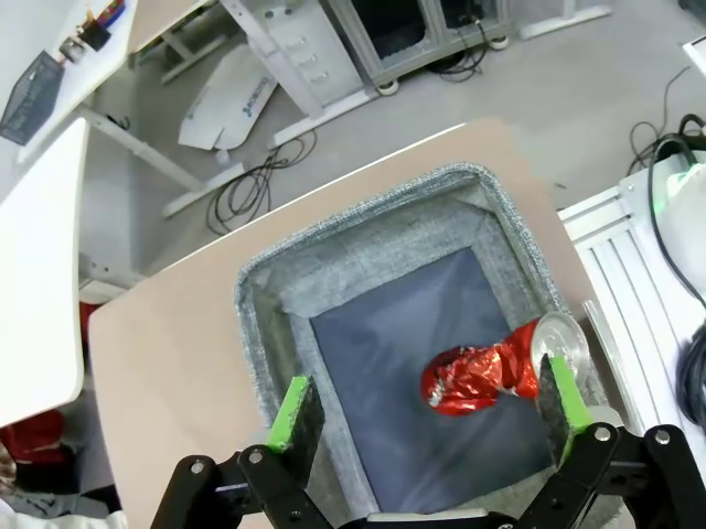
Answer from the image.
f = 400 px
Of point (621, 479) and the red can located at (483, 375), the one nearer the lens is point (621, 479).
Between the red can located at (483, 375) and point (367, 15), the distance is 123.9 cm.
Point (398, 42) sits 124.3 cm from the camera.
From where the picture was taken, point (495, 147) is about 35.6 cm away.
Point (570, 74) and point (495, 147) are 118.9 cm apart.
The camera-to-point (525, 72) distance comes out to 122.3 cm.
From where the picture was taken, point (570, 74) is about 116.5 cm away.
